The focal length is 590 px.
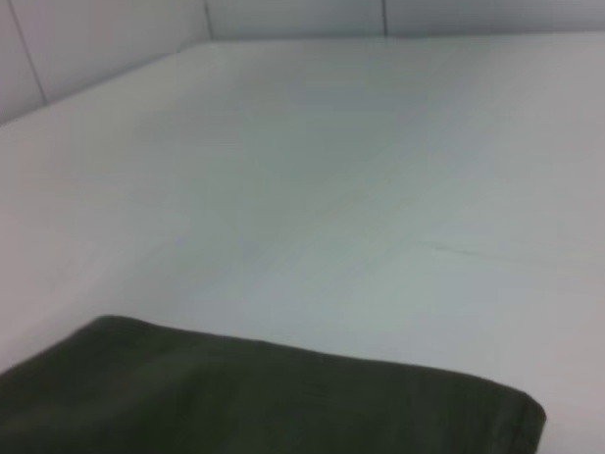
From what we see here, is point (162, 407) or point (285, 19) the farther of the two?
point (285, 19)

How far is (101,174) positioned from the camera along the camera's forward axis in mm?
624

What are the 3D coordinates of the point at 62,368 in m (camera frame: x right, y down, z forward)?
(-0.137, 0.080, 0.343)

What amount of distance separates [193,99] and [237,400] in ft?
2.00

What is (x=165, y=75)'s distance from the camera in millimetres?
981

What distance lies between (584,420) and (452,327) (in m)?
0.08

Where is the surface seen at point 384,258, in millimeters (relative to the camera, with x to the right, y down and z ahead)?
(55, 21, 395)

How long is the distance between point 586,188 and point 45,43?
785 mm

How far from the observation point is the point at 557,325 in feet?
1.02

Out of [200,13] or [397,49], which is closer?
[397,49]

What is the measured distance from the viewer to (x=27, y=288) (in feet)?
1.42

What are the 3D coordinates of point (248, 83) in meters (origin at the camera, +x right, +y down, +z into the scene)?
(-0.078, -0.207, 0.863)

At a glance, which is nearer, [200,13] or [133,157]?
[133,157]

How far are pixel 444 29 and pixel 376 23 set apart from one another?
4.47 inches

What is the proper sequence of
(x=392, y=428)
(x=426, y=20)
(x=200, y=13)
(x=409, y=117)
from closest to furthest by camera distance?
(x=392, y=428) < (x=409, y=117) < (x=426, y=20) < (x=200, y=13)

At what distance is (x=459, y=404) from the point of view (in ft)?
0.88

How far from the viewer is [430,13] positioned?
0.91 m

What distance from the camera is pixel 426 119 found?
0.62 meters

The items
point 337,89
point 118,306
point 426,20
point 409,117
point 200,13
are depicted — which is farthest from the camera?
point 200,13

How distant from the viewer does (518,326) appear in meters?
0.32

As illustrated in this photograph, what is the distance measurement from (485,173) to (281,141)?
0.23 m

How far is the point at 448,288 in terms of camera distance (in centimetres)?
35.5

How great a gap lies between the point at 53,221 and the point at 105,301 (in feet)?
0.55
